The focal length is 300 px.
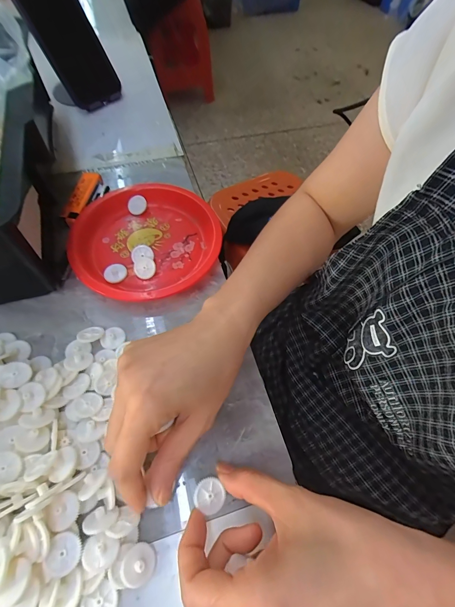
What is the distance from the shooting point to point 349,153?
0.28 m

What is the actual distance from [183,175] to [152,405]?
31.8 centimetres

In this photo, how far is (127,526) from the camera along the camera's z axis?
7.67 inches

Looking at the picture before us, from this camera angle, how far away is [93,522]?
19.3 centimetres

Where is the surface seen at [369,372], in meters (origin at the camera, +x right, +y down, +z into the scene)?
(0.118, 0.058, 0.249)

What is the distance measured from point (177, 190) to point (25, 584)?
345 millimetres

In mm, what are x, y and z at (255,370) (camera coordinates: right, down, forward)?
(24, 59, 261)

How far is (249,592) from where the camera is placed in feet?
0.47

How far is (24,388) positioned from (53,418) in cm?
3.3

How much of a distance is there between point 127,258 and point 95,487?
0.679 ft

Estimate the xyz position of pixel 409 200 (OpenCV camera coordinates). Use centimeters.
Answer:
(11.6, -6.6, 19.1)

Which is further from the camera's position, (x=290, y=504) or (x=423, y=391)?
(x=423, y=391)

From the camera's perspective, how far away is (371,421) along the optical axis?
276mm

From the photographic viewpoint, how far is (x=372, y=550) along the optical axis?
0.15m

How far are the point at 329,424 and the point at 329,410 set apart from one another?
15 millimetres

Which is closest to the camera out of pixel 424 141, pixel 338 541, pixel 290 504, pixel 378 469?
pixel 338 541

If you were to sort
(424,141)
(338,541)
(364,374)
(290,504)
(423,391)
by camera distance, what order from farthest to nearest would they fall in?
1. (364,374)
2. (423,391)
3. (424,141)
4. (290,504)
5. (338,541)

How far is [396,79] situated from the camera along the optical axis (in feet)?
0.74

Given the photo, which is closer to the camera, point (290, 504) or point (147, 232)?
point (290, 504)

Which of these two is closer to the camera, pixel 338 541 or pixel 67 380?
pixel 338 541

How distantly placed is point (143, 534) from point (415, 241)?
0.902ft

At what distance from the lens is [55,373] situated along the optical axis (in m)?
0.24

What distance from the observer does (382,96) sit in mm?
237
